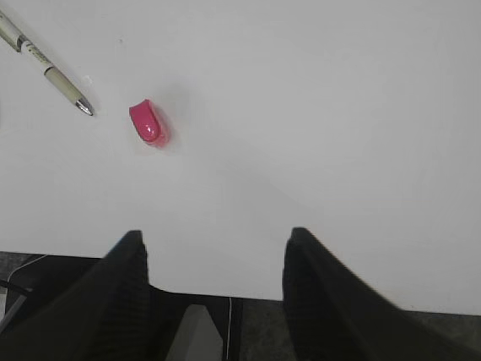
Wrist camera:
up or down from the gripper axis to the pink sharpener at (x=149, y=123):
down
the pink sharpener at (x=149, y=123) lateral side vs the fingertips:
left
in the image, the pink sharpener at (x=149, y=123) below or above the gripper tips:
above
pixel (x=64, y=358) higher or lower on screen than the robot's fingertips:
lower
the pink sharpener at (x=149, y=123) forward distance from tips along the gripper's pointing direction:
21 centimeters
